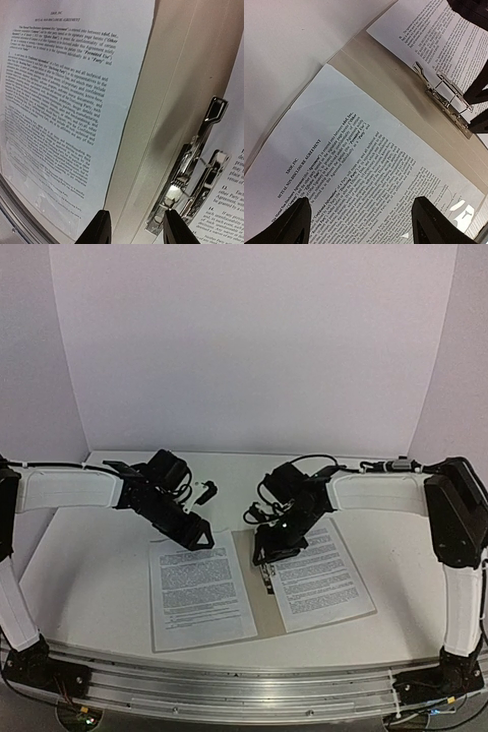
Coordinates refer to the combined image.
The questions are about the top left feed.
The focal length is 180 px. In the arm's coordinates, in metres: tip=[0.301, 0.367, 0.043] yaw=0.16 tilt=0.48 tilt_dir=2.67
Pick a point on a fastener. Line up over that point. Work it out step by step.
Fastener: at (190, 173)
Where the gripper would land: (160, 183)
Gap right in the picture ≈ 0.022 m
Gap up in the picture ≈ 0.013 m
Picture right, in the arm's axes = (cos(yaw), sin(yaw)) = (cos(0.16), sin(0.16)) = (0.987, 0.159)
Picture up, in the arm's axes = (-sin(yaw), cos(yaw)) = (-0.159, 0.987)
Move = gap right · picture right + gap up · picture up = 0.022 · (0.987, 0.159) + 0.013 · (-0.159, 0.987) = (0.020, 0.016) m
New position = tip + move = (0.301, 0.367) + (0.020, 0.016) = (0.321, 0.383) m
Length of the move = √(0.020² + 0.016²) = 0.026 m
Lined up to begin with (within 0.02 m)? 0.026 ≥ 0.02, so no
